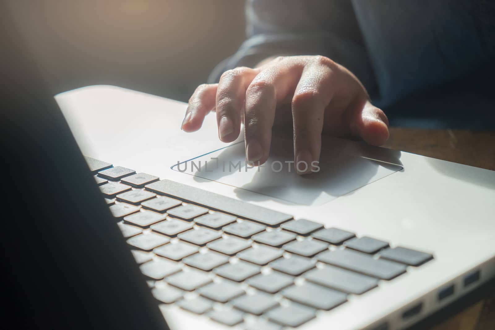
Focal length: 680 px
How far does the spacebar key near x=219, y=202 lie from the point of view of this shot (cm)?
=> 39.8 cm
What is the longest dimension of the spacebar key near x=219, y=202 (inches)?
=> 3.4 in
